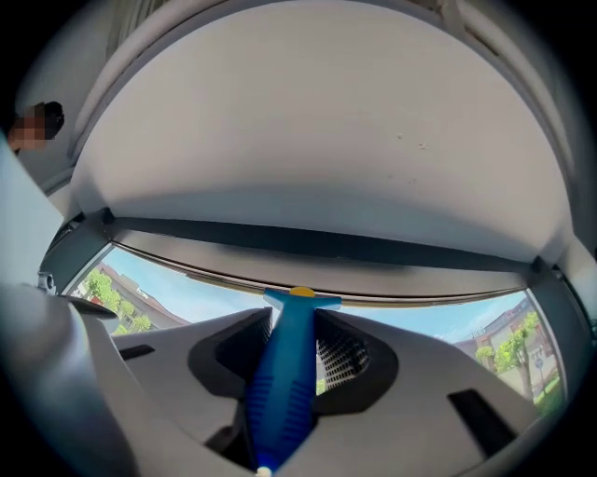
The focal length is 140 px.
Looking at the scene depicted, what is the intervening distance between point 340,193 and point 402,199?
3.36 inches

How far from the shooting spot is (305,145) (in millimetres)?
138

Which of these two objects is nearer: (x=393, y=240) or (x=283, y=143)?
(x=283, y=143)

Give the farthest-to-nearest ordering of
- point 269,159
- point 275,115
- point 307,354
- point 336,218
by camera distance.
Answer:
point 336,218
point 269,159
point 275,115
point 307,354

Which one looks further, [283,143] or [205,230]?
[205,230]

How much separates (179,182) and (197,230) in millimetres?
89

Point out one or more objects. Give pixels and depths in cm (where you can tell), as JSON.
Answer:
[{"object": "pale ceiling panel", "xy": [317, 140], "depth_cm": 13.2}, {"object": "blue handle", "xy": [285, 373]}]

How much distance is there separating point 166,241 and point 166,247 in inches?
0.47

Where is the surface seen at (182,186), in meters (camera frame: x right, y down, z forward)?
(-0.189, -0.091, 0.186)

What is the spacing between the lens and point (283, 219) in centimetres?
20.4

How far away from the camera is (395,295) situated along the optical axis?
0.626 feet

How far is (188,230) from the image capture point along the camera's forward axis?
0.224m

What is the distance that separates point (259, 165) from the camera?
0.516 ft

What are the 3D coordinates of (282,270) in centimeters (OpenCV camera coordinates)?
(-2.2, 4.5, 20.9)

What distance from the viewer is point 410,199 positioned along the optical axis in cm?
15.3

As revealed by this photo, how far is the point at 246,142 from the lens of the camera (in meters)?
0.140

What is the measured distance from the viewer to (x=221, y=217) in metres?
0.217

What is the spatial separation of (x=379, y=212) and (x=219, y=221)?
0.825 ft
